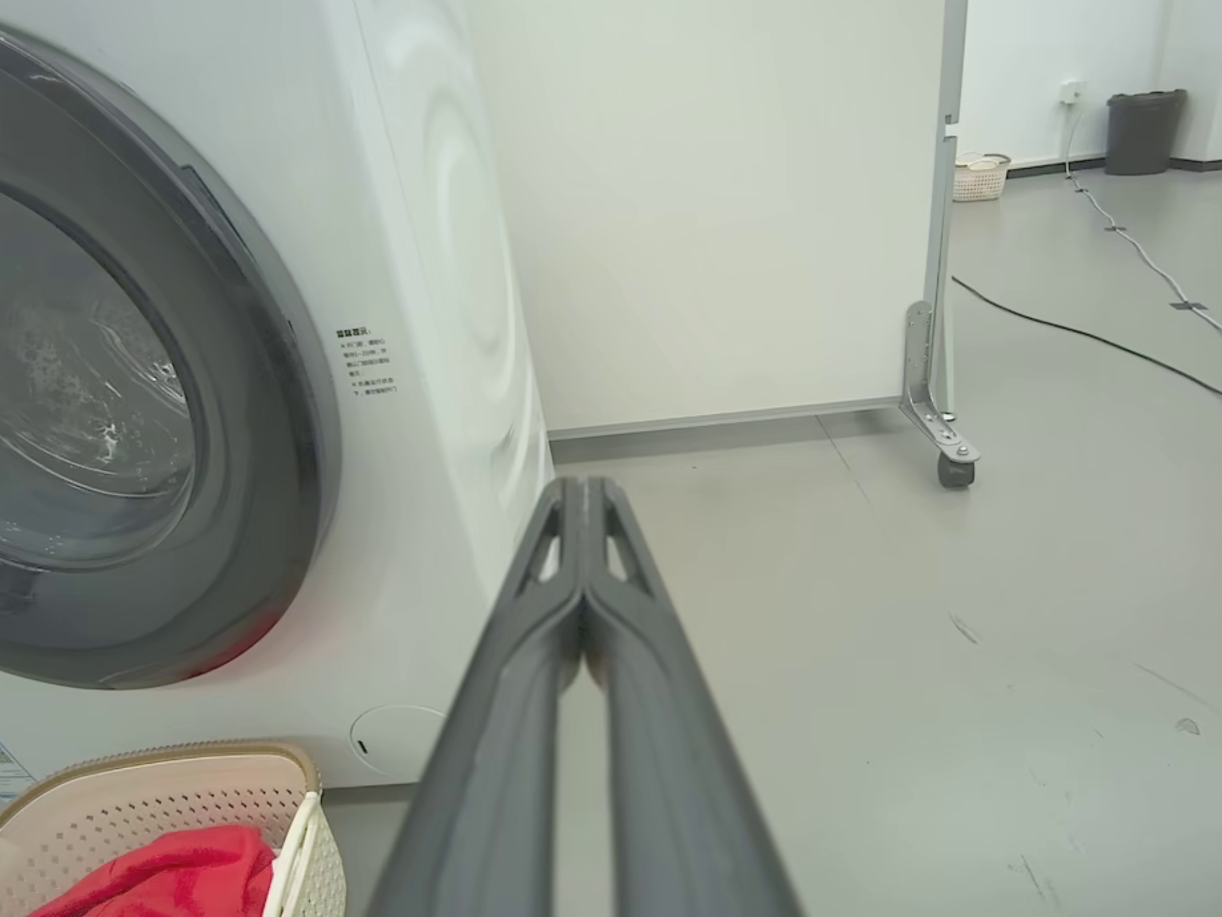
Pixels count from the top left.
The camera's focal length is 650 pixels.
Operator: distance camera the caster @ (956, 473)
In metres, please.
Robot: roughly 0.90 metres
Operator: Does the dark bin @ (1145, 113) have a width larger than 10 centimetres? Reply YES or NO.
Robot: YES
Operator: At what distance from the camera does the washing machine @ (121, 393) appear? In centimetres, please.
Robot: roughly 46 centimetres
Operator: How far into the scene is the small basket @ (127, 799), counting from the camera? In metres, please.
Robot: roughly 0.55 metres
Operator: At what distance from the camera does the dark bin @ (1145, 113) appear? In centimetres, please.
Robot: roughly 217 centimetres
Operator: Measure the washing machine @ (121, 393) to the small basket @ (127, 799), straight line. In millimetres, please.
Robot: roughly 353 millimetres
